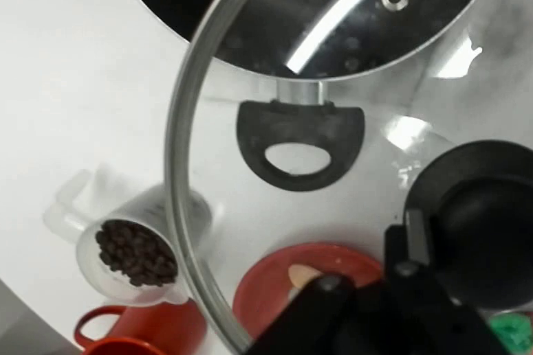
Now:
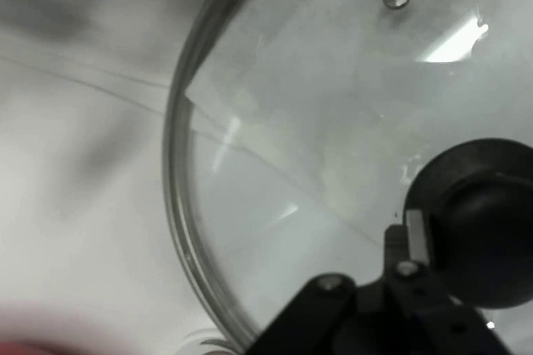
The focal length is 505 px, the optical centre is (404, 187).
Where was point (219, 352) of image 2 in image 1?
hidden
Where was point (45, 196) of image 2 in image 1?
hidden
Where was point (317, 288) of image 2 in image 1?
on the gripper
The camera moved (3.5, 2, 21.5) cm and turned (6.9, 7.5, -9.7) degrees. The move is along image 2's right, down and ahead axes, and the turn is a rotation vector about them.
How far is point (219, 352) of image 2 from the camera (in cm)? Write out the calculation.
Same point in image 1: hidden, so can't triangulate
Estimated depth ≈ 22.9 cm
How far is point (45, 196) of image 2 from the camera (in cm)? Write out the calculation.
Same point in image 1: hidden, so can't triangulate
Estimated depth ≈ 22.4 cm
